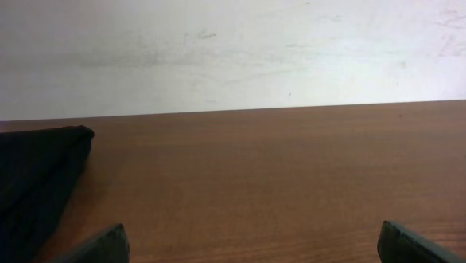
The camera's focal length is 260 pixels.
Q: gap between jaw tips and the black garment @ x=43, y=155? Round it. Use a full sentence.
A: From the end effector fingertips to the black garment it is 35 centimeters.
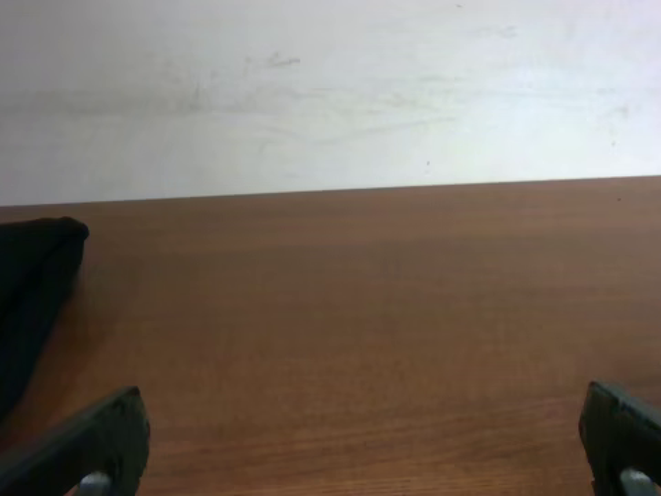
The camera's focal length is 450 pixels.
Q: gap between jaw tips and the black garment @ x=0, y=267? Round it. Use a full sentence.
A: From the end effector fingertips to the black garment it is 36 centimeters.
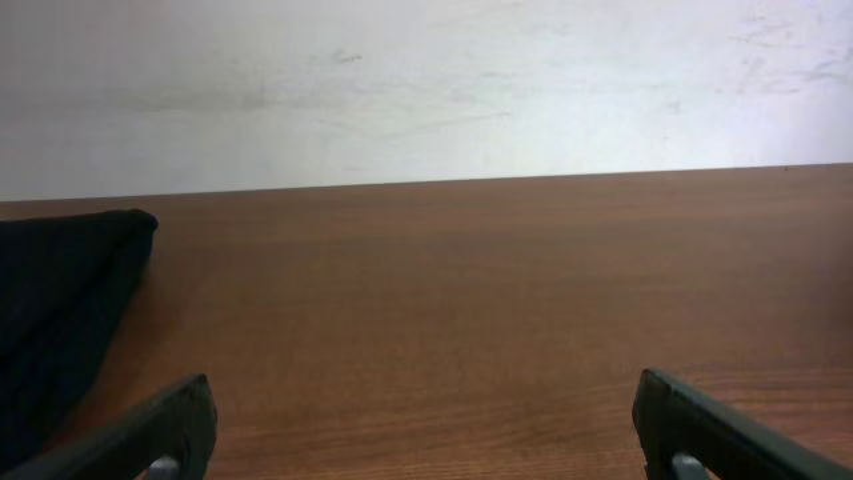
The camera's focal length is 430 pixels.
Q: gap between jaw tips and the black garment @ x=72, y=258? Round it. Use a full sentence.
A: From the end effector fingertips to the black garment it is 36 centimeters.
